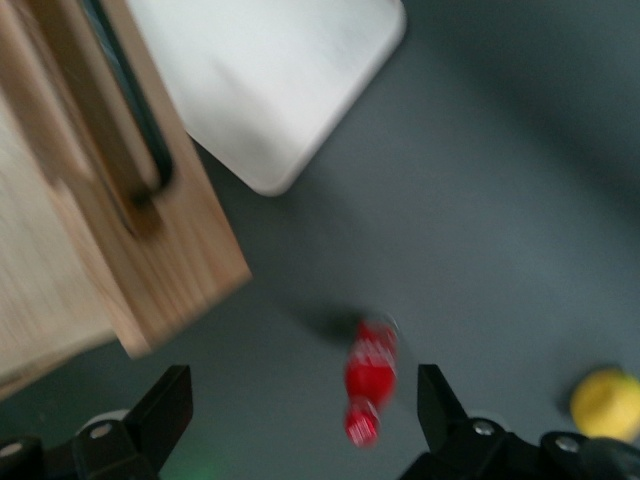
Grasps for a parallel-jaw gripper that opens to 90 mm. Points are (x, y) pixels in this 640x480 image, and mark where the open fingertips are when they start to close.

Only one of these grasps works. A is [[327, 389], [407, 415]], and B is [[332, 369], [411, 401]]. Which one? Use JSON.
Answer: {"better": "A", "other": "slips"}

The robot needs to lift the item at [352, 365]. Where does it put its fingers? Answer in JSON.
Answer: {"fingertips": [[338, 396], [392, 409]]}

